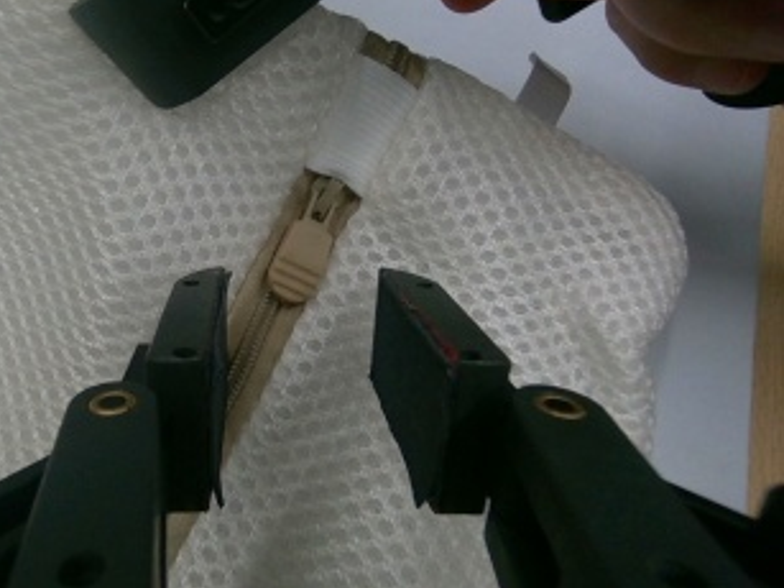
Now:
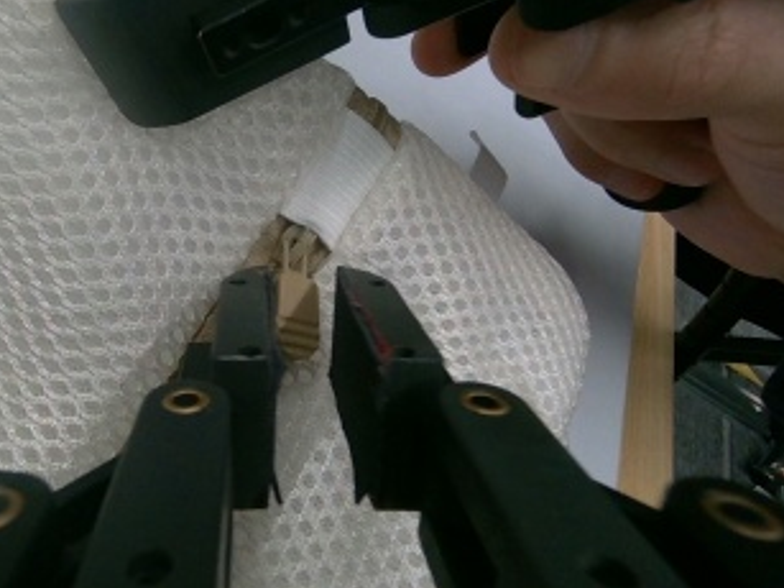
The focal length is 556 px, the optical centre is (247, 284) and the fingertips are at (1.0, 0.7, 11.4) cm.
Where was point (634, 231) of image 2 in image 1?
[756, 133]
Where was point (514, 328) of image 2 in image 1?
[570, 253]
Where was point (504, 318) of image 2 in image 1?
[556, 244]
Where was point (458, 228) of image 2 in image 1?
[494, 157]
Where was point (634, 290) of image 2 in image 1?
[761, 200]
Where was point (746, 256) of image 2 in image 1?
out of view
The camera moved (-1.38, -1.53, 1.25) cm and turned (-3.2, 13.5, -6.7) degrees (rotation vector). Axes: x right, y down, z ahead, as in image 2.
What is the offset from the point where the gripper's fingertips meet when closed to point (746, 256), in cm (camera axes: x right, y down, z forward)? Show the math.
In image 1: out of view, so can't triangulate
Depth ≈ 13.0 cm
Right of the camera = (x − centre x) × depth ÷ focal length = (746 − 247) × 13.0 ÷ 556 = 11.7 cm
Down from the camera = (y − centre y) × depth ÷ focal length = (256 − 284) × 13.0 ÷ 556 = -0.7 cm
From the fingertips = (right, down, depth) − fingertips = (11.7, -0.7, 13.0) − (1.0, 0.7, 11.4) = (10.7, -1.4, 1.6) cm
Between the fingers? no
